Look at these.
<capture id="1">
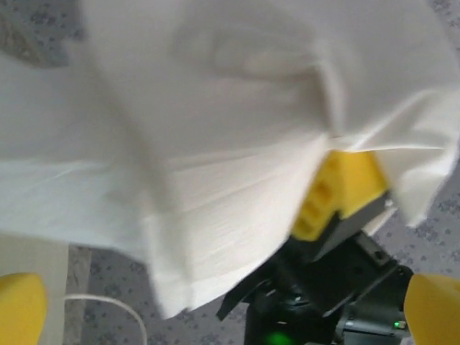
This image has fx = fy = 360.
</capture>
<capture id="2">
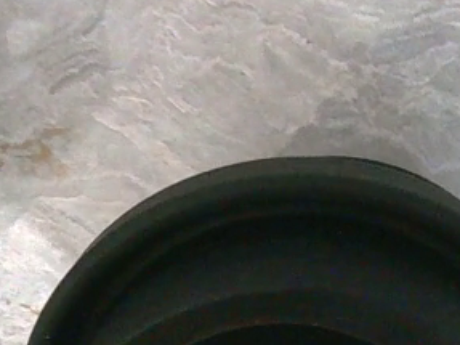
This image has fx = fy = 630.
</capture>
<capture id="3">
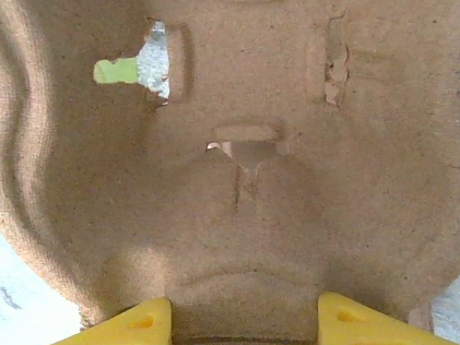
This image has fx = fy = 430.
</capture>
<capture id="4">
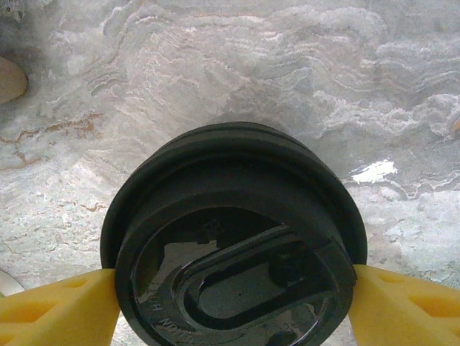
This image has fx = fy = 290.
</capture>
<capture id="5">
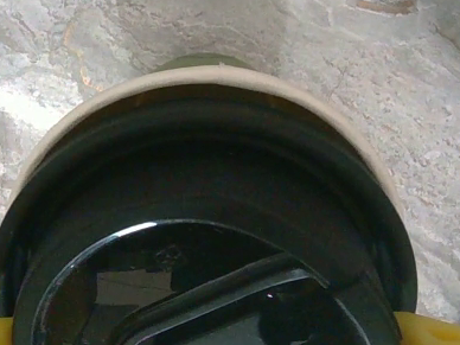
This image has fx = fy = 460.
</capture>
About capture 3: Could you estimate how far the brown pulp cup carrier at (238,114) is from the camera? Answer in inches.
Somewhere near 4.5 in.
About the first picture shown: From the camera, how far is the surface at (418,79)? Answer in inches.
Estimated at 6.5 in.
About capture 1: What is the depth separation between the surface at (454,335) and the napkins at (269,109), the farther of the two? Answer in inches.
Roughly 3.1 in farther from the camera.
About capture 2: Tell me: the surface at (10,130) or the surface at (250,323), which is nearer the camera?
the surface at (250,323)
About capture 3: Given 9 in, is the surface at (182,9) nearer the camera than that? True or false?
True
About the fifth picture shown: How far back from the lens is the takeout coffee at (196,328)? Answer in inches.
3.3 in or so.
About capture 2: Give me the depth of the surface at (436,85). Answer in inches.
Close to 6.2 in.
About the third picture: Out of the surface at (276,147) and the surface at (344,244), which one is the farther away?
the surface at (276,147)
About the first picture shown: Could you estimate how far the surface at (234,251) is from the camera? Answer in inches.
6.0 in, roughly.
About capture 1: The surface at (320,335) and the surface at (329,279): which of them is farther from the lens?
The surface at (320,335) is further away.
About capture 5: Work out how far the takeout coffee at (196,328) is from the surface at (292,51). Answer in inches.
Just about 5.4 in.
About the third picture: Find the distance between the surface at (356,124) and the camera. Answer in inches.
I'd estimate 4.2 in.
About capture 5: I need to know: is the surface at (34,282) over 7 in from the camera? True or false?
False
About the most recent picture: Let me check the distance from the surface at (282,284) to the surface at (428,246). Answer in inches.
I get 7.0 in.
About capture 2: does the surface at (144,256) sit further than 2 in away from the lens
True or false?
True
